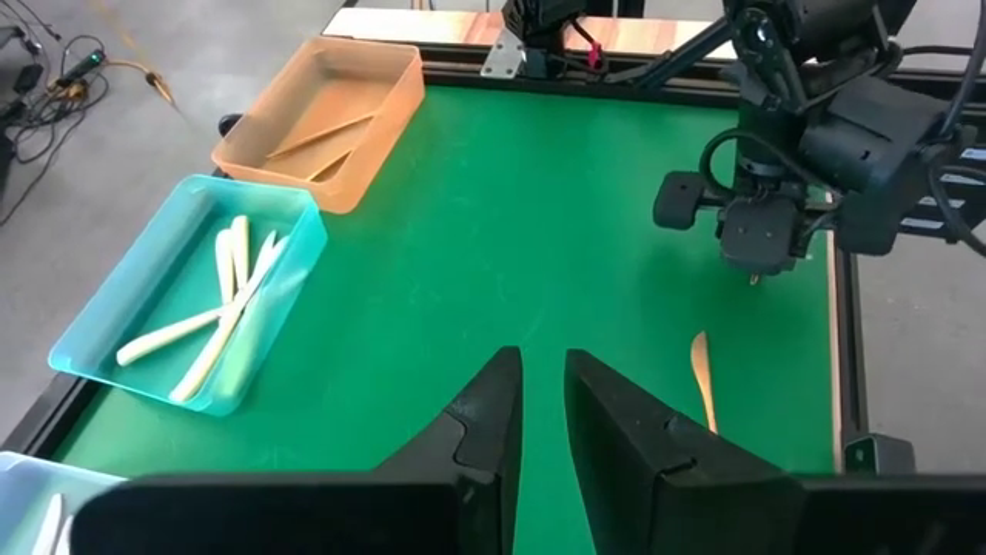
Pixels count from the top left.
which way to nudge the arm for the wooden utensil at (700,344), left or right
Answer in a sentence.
Relative to the gripper, the wooden utensil at (700,344) is on the right.
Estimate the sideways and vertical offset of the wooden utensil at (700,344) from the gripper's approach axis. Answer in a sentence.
To line the gripper up with the wooden utensil at (700,344) in its own frame, it should move 17.8 centimeters right and 15.9 centimeters down.
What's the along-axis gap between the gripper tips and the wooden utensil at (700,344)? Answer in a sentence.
In the pointing direction, the distance still to close between the jaws and the wooden utensil at (700,344) is 32.3 centimeters.
